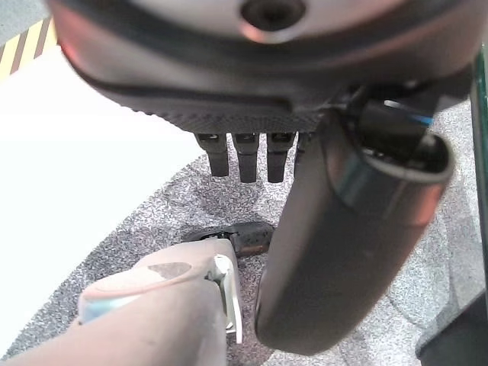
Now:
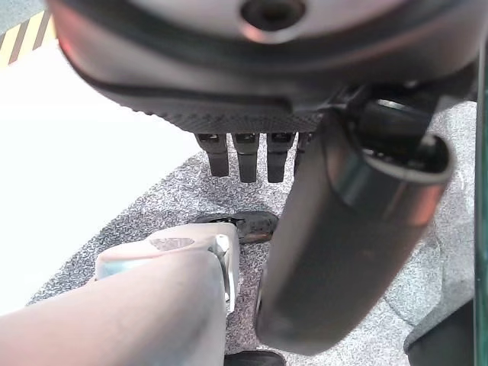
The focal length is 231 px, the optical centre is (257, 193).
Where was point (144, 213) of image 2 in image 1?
[133, 233]
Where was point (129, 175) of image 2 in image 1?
[115, 195]
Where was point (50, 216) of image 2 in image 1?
[36, 244]
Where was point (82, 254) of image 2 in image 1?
[71, 281]
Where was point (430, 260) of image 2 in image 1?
[435, 258]
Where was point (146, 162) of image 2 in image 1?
[132, 180]
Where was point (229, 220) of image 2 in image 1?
[223, 235]
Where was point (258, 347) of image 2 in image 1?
[261, 364]
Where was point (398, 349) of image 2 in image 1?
[410, 355]
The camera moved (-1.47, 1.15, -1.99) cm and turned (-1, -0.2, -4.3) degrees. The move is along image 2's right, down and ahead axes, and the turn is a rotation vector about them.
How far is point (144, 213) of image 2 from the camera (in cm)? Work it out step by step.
Same point in image 1: (133, 233)
Lens distortion: small
Corrected for the turn = (133, 233) rotated by (1, 0.2, 4.3) degrees = (132, 219)
Parallax in x = 132 − 144 = -12 px
Pixels from centre = 132 − 257 = -125 px
Depth = (focal length × move right − pixels from centre × move ahead) ÷ parallax = (231 × (-1.47) − (-125) × (-1.99)) ÷ (-12) = (-339.57 − 248.75) ÷ (-12) = -588.32 ÷ (-12) = 49.0 cm
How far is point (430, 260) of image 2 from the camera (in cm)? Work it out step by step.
Same point in image 1: (435, 258)
Lens distortion: small
Corrected for the turn = (435, 258) rotated by (1, 0.2, 4.3) degrees = (430, 267)
Parallax in y = 267 − 260 = 7 px, too small to triangulate
Depth by eye ≈ 56.3 cm
